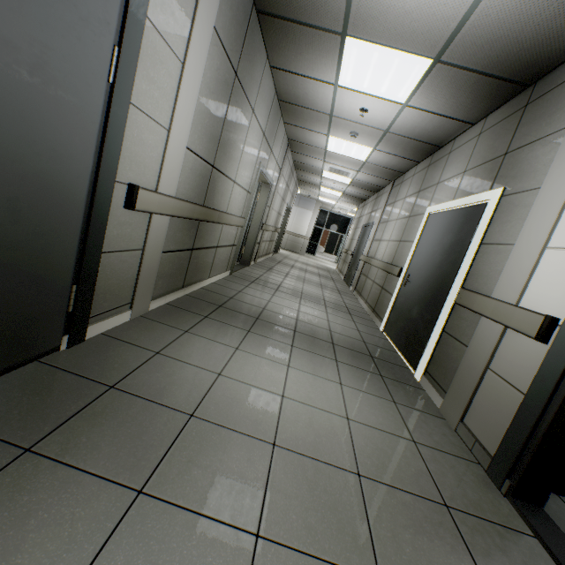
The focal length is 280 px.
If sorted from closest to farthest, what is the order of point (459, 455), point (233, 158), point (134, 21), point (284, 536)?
point (284, 536) → point (134, 21) → point (459, 455) → point (233, 158)

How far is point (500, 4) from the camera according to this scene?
2.19 metres

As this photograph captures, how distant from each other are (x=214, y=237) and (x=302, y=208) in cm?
1316

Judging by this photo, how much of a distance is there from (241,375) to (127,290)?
1198 mm

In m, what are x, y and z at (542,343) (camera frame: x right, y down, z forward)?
(1.72, 0.40, 1.86)

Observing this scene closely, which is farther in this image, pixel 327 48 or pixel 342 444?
pixel 327 48

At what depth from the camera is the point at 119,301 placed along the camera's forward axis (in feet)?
7.60

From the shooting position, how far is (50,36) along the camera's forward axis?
1.20 metres

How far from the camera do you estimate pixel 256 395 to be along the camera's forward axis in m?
2.01

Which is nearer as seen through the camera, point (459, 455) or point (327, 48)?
point (459, 455)

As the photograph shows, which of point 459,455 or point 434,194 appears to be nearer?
point 459,455

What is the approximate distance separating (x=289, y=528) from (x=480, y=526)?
1.10m

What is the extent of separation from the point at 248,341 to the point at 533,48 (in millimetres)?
3676

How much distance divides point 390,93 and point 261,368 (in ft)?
12.8

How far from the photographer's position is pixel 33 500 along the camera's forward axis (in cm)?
100

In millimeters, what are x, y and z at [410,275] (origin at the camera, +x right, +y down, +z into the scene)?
(2004, -104, 4438)

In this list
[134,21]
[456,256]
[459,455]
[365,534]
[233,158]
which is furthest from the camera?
[233,158]

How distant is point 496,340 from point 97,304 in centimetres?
305

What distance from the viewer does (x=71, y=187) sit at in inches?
60.2

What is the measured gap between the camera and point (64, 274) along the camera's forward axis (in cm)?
166

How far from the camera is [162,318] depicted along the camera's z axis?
276cm

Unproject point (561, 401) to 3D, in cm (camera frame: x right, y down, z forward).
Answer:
(161, 69, 163)

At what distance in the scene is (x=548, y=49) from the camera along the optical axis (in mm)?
2436
